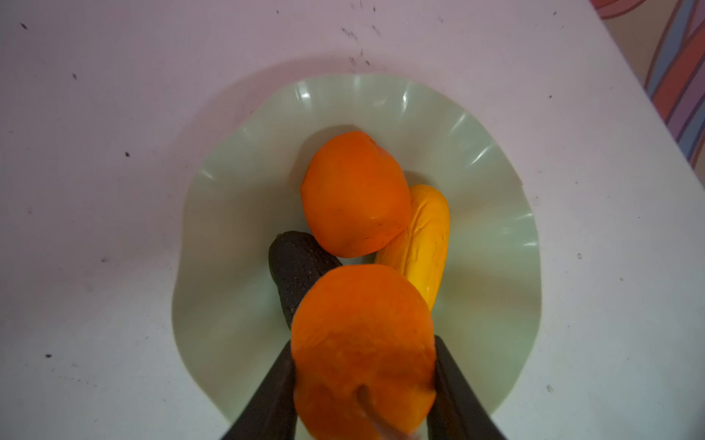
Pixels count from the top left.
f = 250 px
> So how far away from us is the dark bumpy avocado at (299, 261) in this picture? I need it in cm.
Approximately 15.5 cm.
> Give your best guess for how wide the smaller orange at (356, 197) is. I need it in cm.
Just about 6.4 cm.
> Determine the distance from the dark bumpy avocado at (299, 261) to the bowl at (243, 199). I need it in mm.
50 mm
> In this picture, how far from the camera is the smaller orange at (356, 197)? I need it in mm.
Roughly 138 mm.
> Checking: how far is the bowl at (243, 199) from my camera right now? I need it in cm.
15.2 cm.
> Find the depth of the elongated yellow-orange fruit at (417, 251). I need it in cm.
Approximately 16.7 cm.
